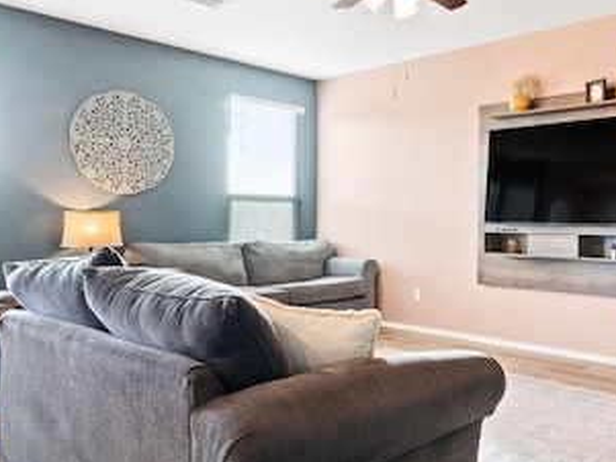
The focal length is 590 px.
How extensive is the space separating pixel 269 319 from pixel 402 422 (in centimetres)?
46

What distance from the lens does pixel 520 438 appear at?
111 inches

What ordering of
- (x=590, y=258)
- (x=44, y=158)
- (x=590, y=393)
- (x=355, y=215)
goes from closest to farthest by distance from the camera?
(x=590, y=393), (x=590, y=258), (x=44, y=158), (x=355, y=215)

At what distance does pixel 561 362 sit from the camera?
4.22 m

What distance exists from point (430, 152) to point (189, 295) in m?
4.22

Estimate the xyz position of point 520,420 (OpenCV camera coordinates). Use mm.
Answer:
(1162, 1036, 3067)

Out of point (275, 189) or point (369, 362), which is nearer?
point (369, 362)

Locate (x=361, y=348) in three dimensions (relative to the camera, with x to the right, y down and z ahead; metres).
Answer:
(0.17, 0.35, 1.79)

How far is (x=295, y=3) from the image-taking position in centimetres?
433

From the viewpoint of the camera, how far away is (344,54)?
5598 millimetres

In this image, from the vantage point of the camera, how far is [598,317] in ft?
13.8

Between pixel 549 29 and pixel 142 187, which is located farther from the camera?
pixel 142 187

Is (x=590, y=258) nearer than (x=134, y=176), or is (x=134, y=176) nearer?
(x=590, y=258)

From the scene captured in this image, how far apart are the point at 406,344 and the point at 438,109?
2185 mm

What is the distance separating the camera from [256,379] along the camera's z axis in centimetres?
157

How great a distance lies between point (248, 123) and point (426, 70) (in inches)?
75.5

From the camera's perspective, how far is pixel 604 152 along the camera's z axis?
4040 millimetres

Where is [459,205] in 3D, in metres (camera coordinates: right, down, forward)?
(1.40, -0.24, 5.24)

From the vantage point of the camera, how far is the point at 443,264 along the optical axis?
539 centimetres

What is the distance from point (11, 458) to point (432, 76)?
14.4 ft

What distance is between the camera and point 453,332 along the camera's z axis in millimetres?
5298

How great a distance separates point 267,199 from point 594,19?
3.67 metres

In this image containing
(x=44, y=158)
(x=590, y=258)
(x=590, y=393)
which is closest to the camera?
(x=590, y=393)
